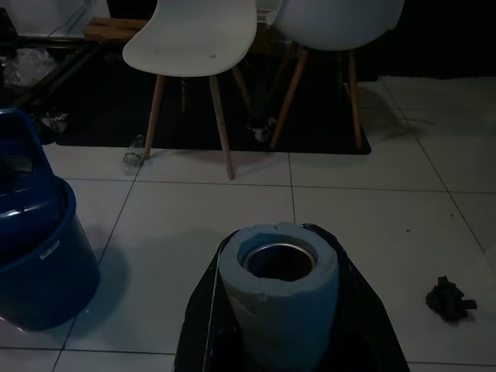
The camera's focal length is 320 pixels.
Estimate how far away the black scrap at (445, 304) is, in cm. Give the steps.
Real size ≈ 8.4 cm
Opposite edges: (438, 314), (460, 289)
Size in the image = √((460 − 438)² + (314 − 289)²) = 33 px
Depth = focal length × real size ÷ size in the image = 320 × 8.4 ÷ 33 = 81.5 cm
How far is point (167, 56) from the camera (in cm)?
98.2
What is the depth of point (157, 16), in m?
1.115
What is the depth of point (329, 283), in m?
0.063
